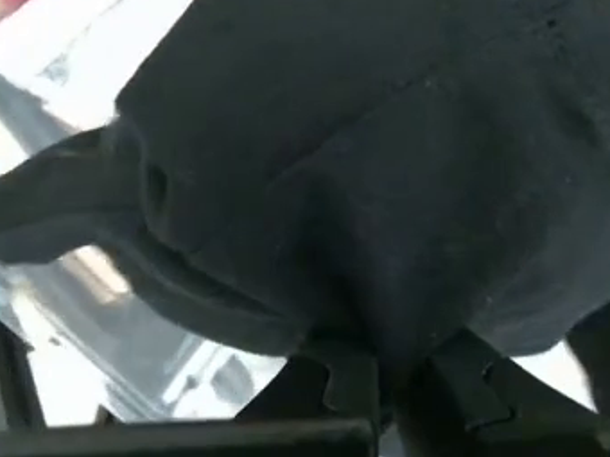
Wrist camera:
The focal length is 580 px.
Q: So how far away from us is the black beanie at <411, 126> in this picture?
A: about 8.3 cm
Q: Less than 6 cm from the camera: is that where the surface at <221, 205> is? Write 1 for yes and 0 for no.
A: 0
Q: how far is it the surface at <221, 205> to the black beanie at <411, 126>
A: about 3.1 cm
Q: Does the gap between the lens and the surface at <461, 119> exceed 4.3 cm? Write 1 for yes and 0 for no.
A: 1
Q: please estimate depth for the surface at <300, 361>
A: about 7.4 cm
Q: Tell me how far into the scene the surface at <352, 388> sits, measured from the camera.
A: about 6.7 cm
